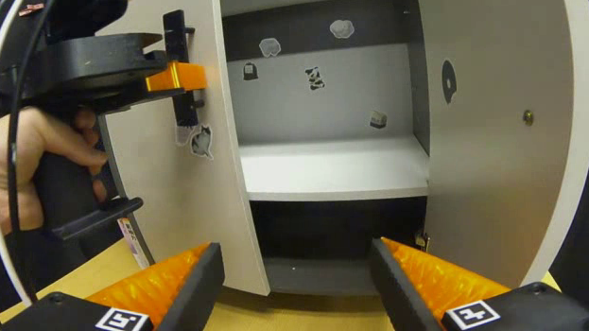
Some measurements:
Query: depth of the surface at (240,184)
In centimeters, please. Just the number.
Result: 34.7
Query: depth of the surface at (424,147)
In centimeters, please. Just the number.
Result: 45.6
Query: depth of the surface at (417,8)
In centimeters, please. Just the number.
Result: 34.6
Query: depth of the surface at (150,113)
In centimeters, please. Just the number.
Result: 34.4
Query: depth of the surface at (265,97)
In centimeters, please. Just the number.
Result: 59.4
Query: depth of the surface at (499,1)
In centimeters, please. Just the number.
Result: 10.3
